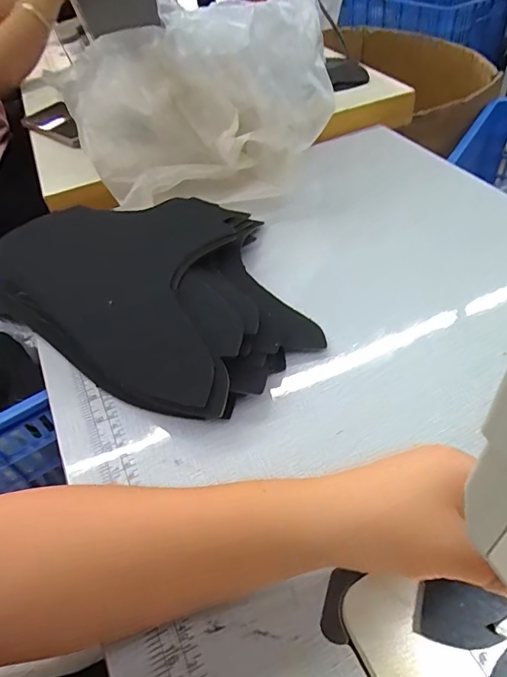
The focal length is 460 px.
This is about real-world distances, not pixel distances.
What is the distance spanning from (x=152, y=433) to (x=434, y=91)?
1.360m

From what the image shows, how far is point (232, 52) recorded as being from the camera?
0.538 metres

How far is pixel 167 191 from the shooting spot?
572 mm

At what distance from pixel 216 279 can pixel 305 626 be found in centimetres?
27.7

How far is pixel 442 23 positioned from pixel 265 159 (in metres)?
1.825

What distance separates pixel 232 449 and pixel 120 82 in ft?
1.654

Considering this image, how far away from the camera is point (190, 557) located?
0.229 metres

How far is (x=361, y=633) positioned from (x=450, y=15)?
2275mm

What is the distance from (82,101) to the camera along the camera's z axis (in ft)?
2.077

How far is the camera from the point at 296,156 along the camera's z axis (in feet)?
1.823

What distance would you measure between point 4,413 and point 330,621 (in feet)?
1.584

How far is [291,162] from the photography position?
55.8cm

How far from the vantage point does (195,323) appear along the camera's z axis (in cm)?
38.6

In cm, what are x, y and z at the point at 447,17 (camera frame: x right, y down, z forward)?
(77.9, -127.9, 185.2)

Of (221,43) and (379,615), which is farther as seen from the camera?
(221,43)

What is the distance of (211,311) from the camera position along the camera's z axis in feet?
1.260

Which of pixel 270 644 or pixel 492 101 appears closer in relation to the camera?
pixel 270 644

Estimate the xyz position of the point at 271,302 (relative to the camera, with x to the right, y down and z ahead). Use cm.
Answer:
(1.7, -3.3, 42.9)

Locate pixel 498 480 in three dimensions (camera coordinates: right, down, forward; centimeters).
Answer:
(8.2, 4.8, 14.9)

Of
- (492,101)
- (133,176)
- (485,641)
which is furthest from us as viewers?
(492,101)

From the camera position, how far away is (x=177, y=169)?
1.816ft

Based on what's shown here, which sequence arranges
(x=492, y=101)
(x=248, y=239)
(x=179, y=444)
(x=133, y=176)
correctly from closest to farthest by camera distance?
(x=179, y=444) → (x=248, y=239) → (x=133, y=176) → (x=492, y=101)

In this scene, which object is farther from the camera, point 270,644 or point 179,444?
point 179,444
